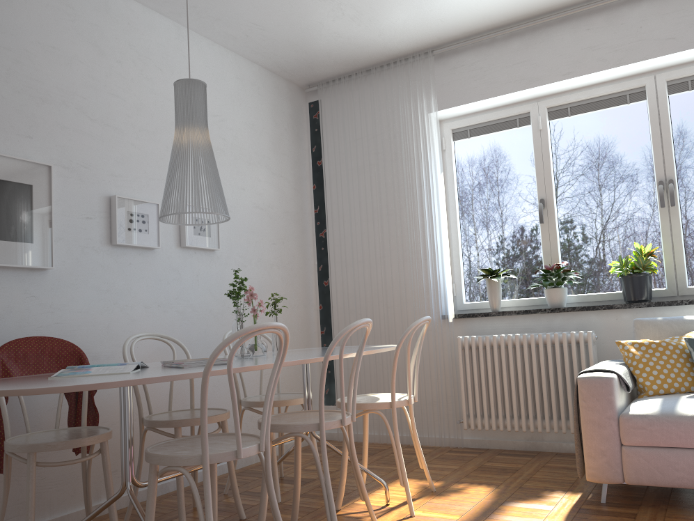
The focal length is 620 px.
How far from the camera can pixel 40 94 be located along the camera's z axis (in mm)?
3125

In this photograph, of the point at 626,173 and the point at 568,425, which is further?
the point at 626,173

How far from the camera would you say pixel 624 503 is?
2856mm

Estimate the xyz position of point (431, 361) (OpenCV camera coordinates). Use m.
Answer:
(0.60, 0.73, 4.42)

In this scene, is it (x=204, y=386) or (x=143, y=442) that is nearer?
(x=204, y=386)

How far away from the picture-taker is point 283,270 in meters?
4.72

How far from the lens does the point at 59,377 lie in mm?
2071

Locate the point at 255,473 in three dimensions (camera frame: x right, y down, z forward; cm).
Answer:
(-58, 135, 389)

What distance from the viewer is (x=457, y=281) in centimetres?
467

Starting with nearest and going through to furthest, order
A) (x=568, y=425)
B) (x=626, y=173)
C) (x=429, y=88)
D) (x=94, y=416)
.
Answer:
(x=94, y=416) → (x=568, y=425) → (x=626, y=173) → (x=429, y=88)

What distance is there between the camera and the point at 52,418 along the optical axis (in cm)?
299

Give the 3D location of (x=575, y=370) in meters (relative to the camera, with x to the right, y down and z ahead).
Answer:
(1.40, 0.67, 3.78)

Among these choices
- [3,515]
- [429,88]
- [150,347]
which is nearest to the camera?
[3,515]

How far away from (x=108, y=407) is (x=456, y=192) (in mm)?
2877

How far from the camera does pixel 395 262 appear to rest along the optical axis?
15.2ft

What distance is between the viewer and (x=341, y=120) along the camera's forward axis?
4.96 metres

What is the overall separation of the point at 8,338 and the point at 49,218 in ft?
2.00

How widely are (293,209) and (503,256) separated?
65.7 inches

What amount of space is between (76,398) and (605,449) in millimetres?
2445

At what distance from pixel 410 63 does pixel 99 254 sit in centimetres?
266

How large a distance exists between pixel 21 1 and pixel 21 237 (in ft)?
3.95

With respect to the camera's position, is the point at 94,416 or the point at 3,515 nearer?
the point at 3,515

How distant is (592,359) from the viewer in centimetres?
374
